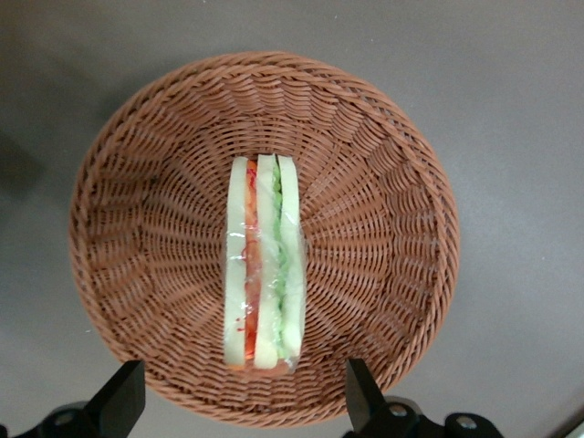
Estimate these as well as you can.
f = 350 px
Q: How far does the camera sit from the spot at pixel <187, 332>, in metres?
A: Roughly 0.324 metres.
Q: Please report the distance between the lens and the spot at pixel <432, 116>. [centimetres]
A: The spot at pixel <432, 116> sits about 28.7 centimetres away.
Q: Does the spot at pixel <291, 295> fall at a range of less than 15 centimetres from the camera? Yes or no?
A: no
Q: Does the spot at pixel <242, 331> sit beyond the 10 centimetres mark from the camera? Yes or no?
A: yes
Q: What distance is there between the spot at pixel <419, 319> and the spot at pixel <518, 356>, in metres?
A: Approximately 0.142 metres.
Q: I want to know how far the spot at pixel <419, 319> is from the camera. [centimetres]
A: Maybe 27.1 centimetres.
